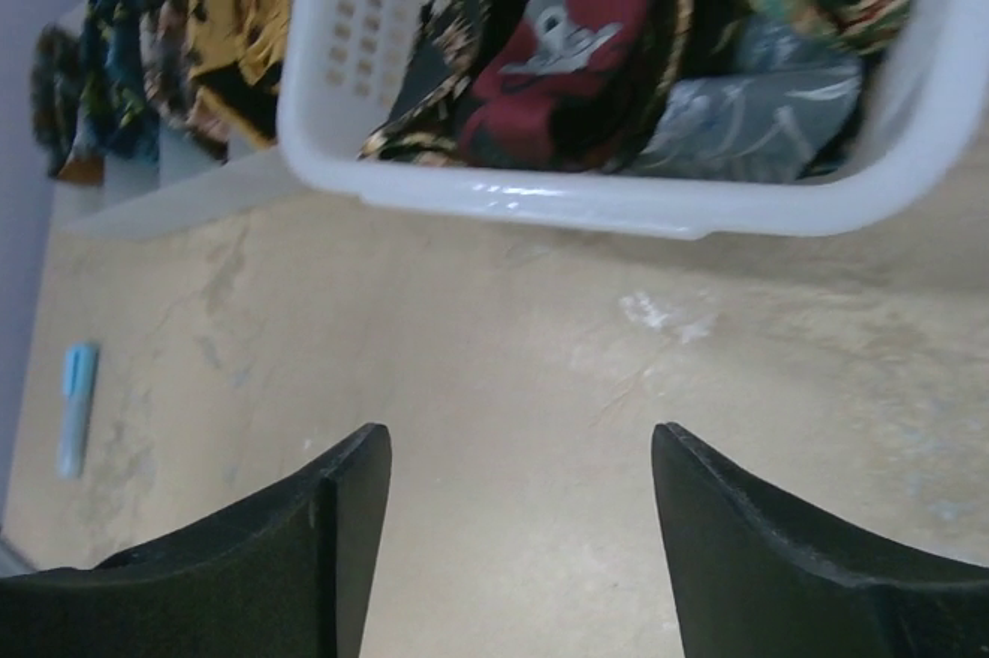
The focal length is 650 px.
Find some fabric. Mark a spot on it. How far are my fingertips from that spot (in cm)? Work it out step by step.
Where the fingertips would meet: pixel (519, 436), depth ≈ 15.0 cm
Fabric: pixel (750, 123), depth ≈ 22.7 cm
Ahead = object depth − fingertip depth = 22.7 − 15.0 = 7.7 cm
Right of the fingertips ≈ 8.0 cm
Down from the fingertips ≈ -10.2 cm
Straight-line distance = √(ahead² + right² + down²) = √(7.7² + 8.0² + (-10.2)²) = 15.1 cm
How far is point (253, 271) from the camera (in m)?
0.457
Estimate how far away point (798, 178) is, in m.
0.241
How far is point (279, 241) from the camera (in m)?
0.444
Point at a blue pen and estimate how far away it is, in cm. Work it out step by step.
Position in the image: (80, 358)
Opposite edges: (65, 475), (84, 342)
Size in the image = √((84 − 65)² + (475 − 342)²) = 134 px
Physical size ≈ 12.0 cm
Depth = focal length × physical size / size in the image = 650 × 12.0 / 134 = 58.2 cm
